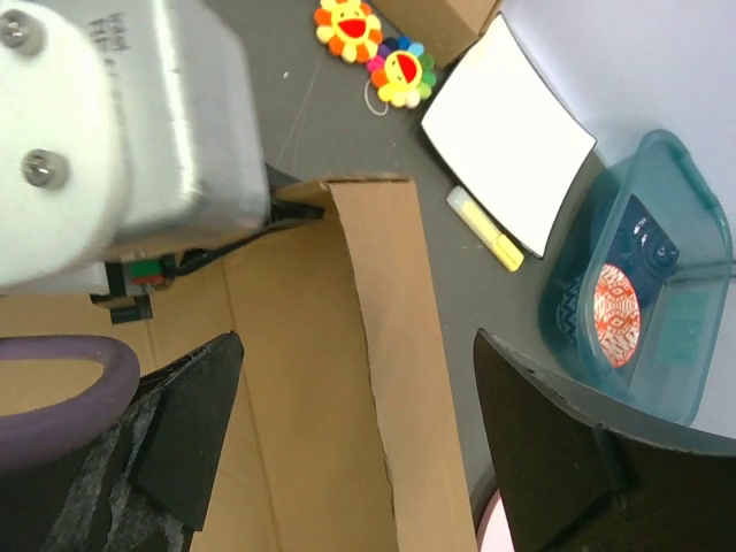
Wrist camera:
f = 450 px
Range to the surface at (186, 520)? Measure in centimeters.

It's about 10.4 cm away.

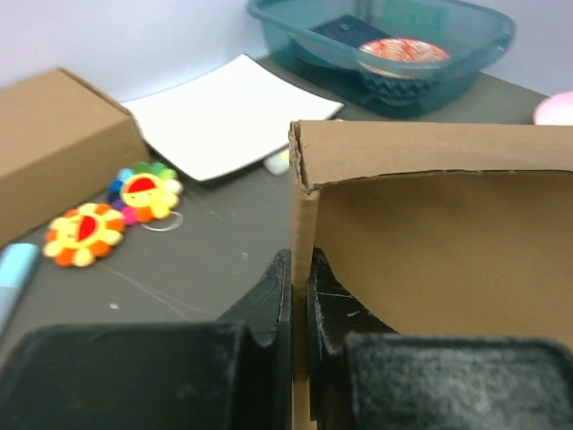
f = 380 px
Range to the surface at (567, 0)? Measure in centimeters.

It's about 48.0 cm away.

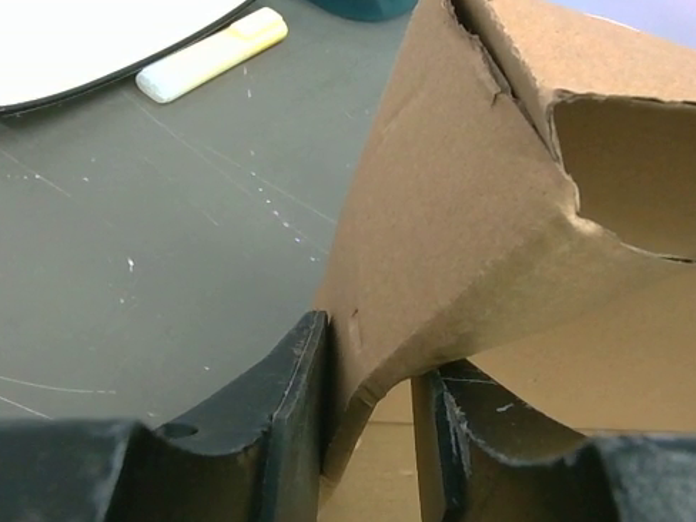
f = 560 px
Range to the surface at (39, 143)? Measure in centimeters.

It's about 27.6 cm away.

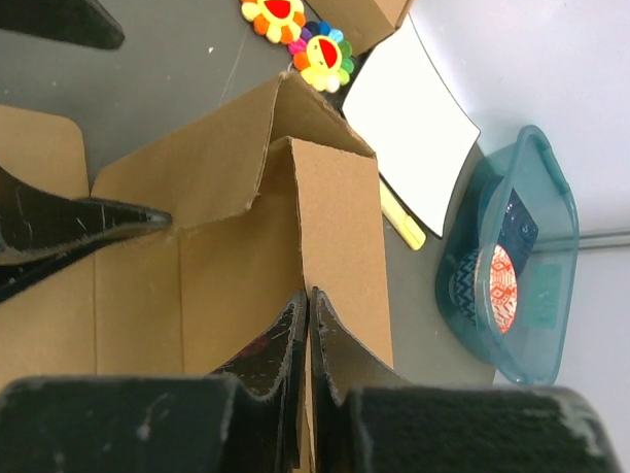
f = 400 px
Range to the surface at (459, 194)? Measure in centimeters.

It's about 59.6 cm away.

